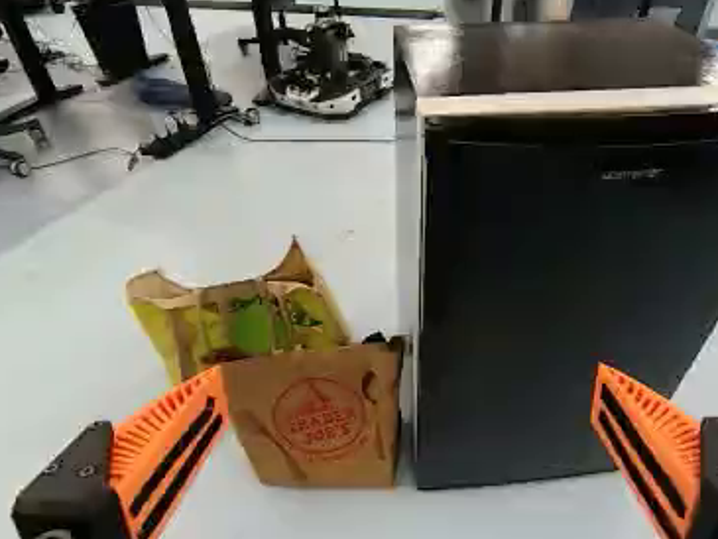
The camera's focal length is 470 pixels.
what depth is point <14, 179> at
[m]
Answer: About 2.13 metres.
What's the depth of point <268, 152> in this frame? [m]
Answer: About 2.18 metres.
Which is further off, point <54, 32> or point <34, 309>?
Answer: Point <54, 32>.
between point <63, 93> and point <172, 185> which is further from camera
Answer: Point <63, 93>.
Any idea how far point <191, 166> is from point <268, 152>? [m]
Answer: About 0.33 metres.
